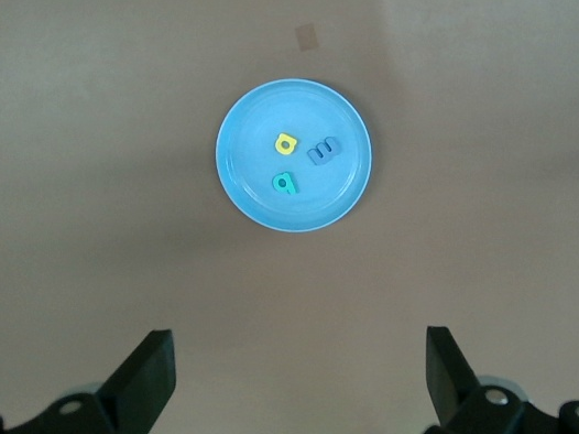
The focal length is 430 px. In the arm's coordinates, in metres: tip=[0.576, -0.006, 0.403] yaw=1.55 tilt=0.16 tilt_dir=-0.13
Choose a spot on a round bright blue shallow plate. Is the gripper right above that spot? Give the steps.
Round bright blue shallow plate: pixel (305, 109)
Where the gripper would land: (326, 146)
Gap right in the image ≈ -0.026 m
Gap up in the image ≈ 0.047 m
Image right, in the arm's axes = (cos(yaw), sin(yaw)) = (cos(1.55), sin(1.55)) = (0.021, 1.000)
Image up, in the arm's axes = (-sin(yaw), cos(yaw)) = (-1.000, 0.021)
Move = gap right · image right + gap up · image up = -0.026 · (0.021, 1.000) + 0.047 · (-1.000, 0.021) = (-0.048, -0.025) m
Target = tip + move = (0.576, -0.006) + (-0.048, -0.025) = (0.528, -0.031) m
Length of the move = √((-0.048)² + (-0.025)²) = 0.054 m
Lined up (within 0.02 m)? 0.054 ≥ 0.02, so no
